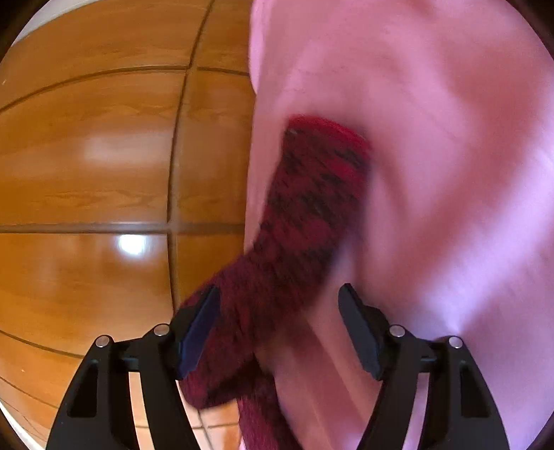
The distance between the lens and the spot at column 232, row 195 is 46 cm.
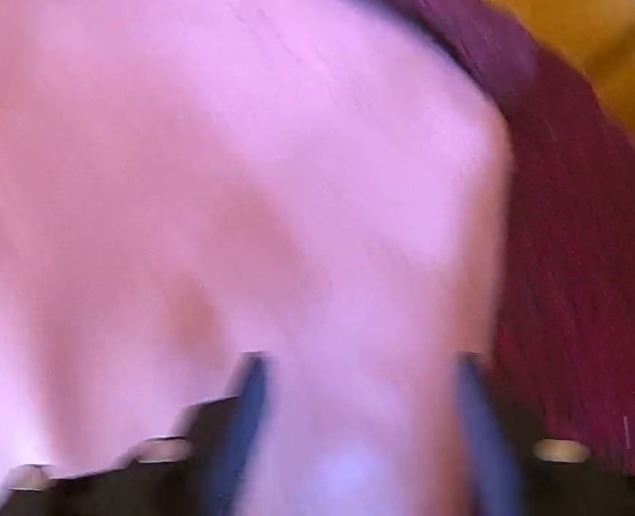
The distance between the lens and the spot at column 50, row 259 is 13 cm.
